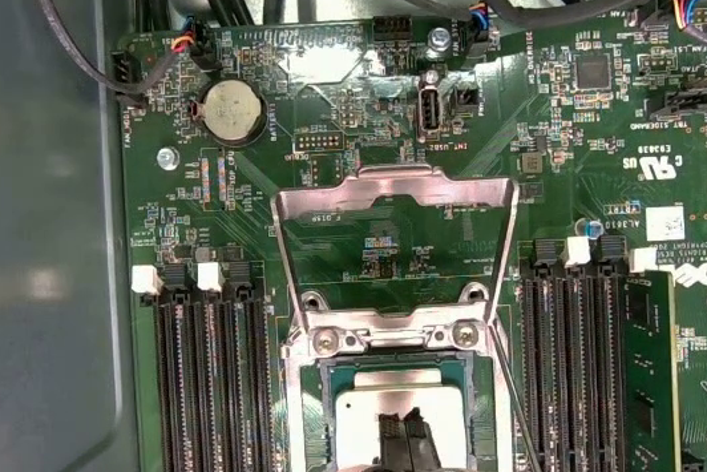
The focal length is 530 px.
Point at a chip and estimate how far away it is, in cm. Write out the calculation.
Location: (590, 67)
Edges: (591, 54), (594, 90)
Apparent size = sqrt((594 - 591)^2 + (90 - 54)^2) = 36 px
Actual size: about 1.2 cm
Distance from the camera = focal length * actual size / apparent size = 530 * 1.2 / 36 = 17.7 cm
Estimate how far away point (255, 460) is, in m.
0.178
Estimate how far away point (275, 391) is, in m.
0.178
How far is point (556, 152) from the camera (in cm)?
17.8
